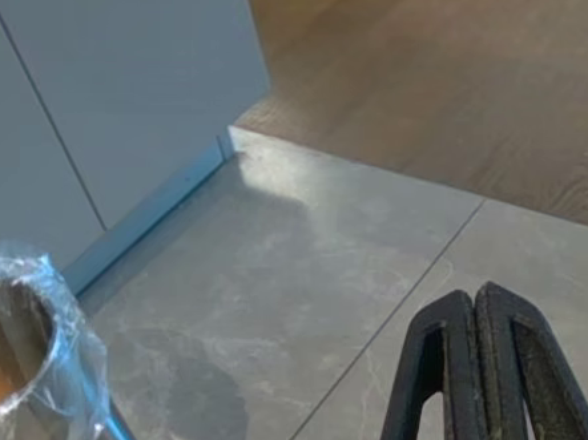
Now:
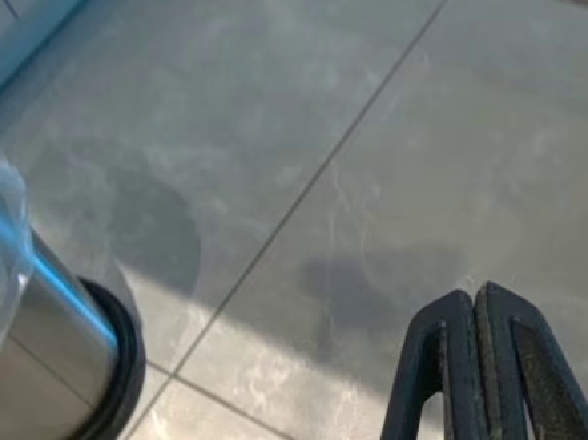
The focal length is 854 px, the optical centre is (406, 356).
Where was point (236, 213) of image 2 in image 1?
[280, 393]
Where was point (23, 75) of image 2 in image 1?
[104, 278]
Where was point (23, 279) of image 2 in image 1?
[98, 428]
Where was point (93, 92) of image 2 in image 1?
[163, 293]
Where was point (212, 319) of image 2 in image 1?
out of view
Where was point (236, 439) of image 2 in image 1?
out of view
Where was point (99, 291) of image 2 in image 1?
out of view
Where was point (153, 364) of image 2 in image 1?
out of view
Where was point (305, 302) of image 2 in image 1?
out of view
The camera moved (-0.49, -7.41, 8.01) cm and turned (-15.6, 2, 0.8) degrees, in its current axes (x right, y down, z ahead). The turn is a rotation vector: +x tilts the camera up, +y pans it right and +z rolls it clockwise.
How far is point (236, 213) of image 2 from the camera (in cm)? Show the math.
Same point in image 1: (280, 393)
Lens distortion: small
Corrected for the turn = (280, 393) rotated by (15.6, -2, -0.8) degrees = (244, 159)
Parallax in y = 159 - 213 = -54 px
Pixels from centre = 159 - 356 = -197 px
Depth = (focal length * move down - pixels from centre * move ahead) / parallax = (854 * (-7.41) - (-197) * 8.01) / (-54) = (-6328.14 - (-1577.97)) / (-54) = -4750.17 / (-54) = 88.0 cm
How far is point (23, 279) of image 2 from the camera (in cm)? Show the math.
Same point in image 1: (98, 428)
Lens distortion: small
Corrected for the turn = (98, 428) rotated by (15.6, -2, -0.8) degrees = (59, 197)
Parallax in y = 197 - 279 = -82 px
Pixels from centre = 197 - 356 = -159 px
Depth = (focal length * move down - pixels from centre * move ahead) / parallax = (854 * (-7.41) - (-159) * 8.01) / (-82) = (-6328.14 - (-1273.59)) / (-82) = -5054.55 / (-82) = 61.6 cm
